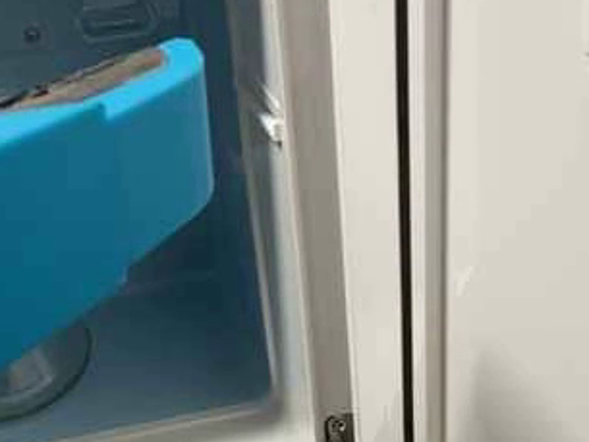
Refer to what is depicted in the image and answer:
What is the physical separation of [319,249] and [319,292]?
0.017 metres

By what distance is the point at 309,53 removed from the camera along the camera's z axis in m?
0.247

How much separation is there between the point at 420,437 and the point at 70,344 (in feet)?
0.787

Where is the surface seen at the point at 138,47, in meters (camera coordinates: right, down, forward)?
(-0.082, -0.091, 0.439)

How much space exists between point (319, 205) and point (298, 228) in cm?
1.1

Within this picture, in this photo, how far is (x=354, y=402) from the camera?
29.5 centimetres

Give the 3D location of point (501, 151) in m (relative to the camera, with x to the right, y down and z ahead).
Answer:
(0.050, -0.017, 0.207)

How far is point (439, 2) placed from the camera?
0.673 feet

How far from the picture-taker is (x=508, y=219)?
0.212 m

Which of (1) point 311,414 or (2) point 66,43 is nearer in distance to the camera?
(1) point 311,414

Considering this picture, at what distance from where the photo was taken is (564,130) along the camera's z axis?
0.190 meters

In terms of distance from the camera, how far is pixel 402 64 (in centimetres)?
21.6

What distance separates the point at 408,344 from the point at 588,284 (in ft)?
0.228

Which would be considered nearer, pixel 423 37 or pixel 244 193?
pixel 423 37

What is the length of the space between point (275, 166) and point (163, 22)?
0.596ft

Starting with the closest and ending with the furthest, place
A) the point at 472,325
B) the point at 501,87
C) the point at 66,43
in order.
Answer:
the point at 501,87, the point at 472,325, the point at 66,43

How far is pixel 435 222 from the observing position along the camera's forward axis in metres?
0.232

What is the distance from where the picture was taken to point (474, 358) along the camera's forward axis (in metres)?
0.240

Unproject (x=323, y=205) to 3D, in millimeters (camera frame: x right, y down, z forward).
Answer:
(9, -5, 268)

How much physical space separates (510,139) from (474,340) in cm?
6.3

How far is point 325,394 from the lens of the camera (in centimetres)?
30.2

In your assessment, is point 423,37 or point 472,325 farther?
point 472,325

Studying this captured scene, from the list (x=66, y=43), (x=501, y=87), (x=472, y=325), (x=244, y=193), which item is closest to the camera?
(x=501, y=87)
